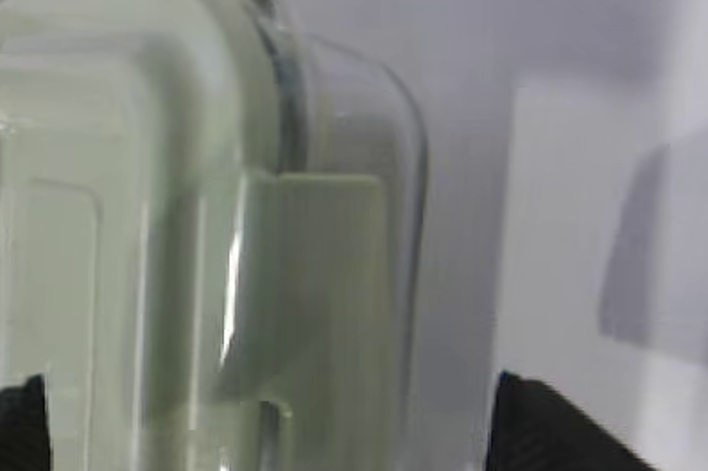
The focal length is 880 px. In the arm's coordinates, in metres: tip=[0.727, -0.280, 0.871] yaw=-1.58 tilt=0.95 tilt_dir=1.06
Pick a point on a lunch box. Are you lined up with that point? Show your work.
Lunch box: at (198, 341)
Spot straight below the gripper: (311, 428)
Offset right in the image ≈ -0.012 m
Offset up in the image ≈ 0.012 m
Image right, in the arm's axes = (cos(yaw), sin(yaw)) = (cos(-1.58), sin(-1.58)) = (-0.009, -1.000)
Image up, in the arm's axes = (-sin(yaw), cos(yaw)) = (1.000, -0.009)
Move = offset right × image right + offset up × image up = -0.012 × (-0.009, -1.000) + 0.012 × (1.000, -0.009) = (0.012, 0.012) m
New position = tip + move = (0.727, -0.280) + (0.012, 0.012) = (0.739, -0.268) m
Length of the move = √(0.012² + 0.012²) = 0.017 m
Lined up (within 0.02 m)? 0.017 < 0.02, so yes
